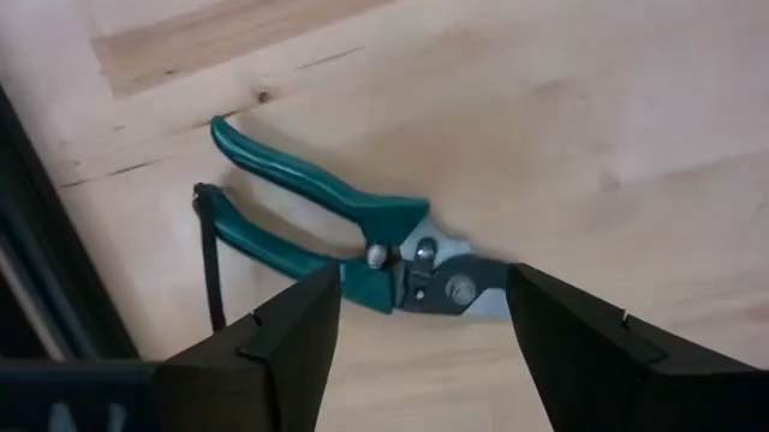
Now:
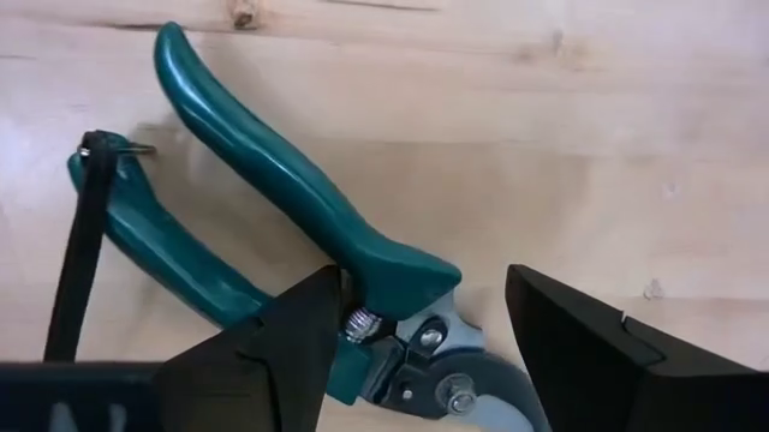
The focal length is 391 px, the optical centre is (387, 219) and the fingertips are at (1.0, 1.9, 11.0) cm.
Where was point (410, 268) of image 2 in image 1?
[388, 208]
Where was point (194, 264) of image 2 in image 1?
[271, 241]
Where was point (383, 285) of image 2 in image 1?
[375, 225]
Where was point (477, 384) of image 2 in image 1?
[473, 279]
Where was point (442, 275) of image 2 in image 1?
[413, 208]
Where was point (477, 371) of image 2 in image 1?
[471, 269]
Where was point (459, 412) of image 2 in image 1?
[464, 301]
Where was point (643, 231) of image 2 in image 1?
[576, 137]
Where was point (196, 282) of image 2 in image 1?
[274, 255]
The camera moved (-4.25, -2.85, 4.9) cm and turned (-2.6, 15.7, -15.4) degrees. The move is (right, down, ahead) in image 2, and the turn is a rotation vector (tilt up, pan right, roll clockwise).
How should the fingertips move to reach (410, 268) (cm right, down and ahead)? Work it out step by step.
Match in image 1: (388, 208)
Lens distortion: small
Corrected for the turn = (388, 208) rotated by (2.6, -15.7, 15.4) degrees = (285, 175)
Parallax in x = 285 - 410 = -125 px
Pixels from centre = 285 - 387 = -102 px
Depth = (focal length * move right - pixels from centre * move ahead) / parallax = (391 * (-4.25) - (-102) * 4.9) / (-125) = (-1661.75 - (-499.8)) / (-125) = -1161.95 / (-125) = 9.3 cm
Right of the camera = (x - centre x) * depth / focal length = (410 - 387) * 9.3 / 391 = 0.5 cm
Down from the camera = (y - centre y) * depth / focal length = (268 - 219) * 9.3 / 391 = 1.2 cm
From the fingertips = (right, down, depth) - fingertips = (0.5, 1.2, 9.3) - (1.0, 1.9, 11.0) = (-0.5, -0.7, -1.7) cm
Would the fingertips close on that exact spot? maybe
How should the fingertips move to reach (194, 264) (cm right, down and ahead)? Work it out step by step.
Match in image 1: (271, 241)
Lens distortion: small
Corrected for the turn = (271, 241) rotated by (2.6, -15.7, 15.4) degrees = (142, 174)
Parallax in y = 174 - 264 = -90 px
Pixels from centre = 174 - 219 = -45 px
Depth = (focal length * move down - pixels from centre * move ahead) / parallax = (391 * (-2.85) - (-45) * 4.9) / (-90) = (-1114.35 - (-220.5)) / (-90) = -893.85 / (-90) = 9.9 cm
Right of the camera = (x - centre x) * depth / focal length = (194 - 387) * 9.9 / 391 = -4.9 cm
Down from the camera = (y - centre y) * depth / focal length = (264 - 219) * 9.9 / 391 = 1.1 cm
From the fingertips = (right, down, depth) - fingertips = (-4.9, 1.1, 9.9) - (1.0, 1.9, 11.0) = (-5.9, -0.8, -1.1) cm
Would the fingertips close on that exact spot? no
